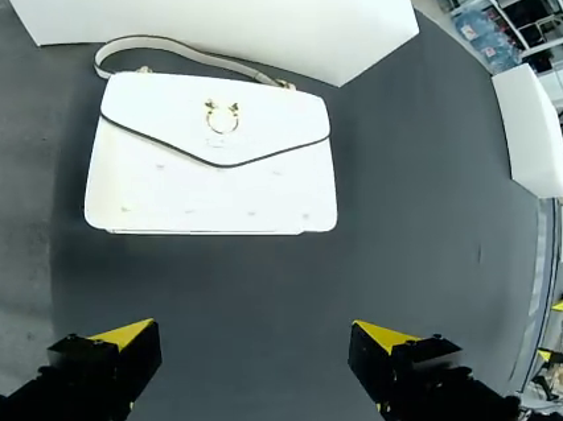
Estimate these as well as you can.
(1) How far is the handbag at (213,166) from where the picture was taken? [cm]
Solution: Around 20.0 centimetres
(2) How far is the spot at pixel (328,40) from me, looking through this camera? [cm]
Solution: Around 23.3 centimetres
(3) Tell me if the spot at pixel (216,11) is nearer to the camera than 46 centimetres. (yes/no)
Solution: Yes
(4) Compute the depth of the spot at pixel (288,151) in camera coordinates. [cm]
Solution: Around 22.6 centimetres
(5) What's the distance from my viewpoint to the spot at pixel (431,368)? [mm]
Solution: Around 65 millimetres
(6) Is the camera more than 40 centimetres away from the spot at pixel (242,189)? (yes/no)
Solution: No
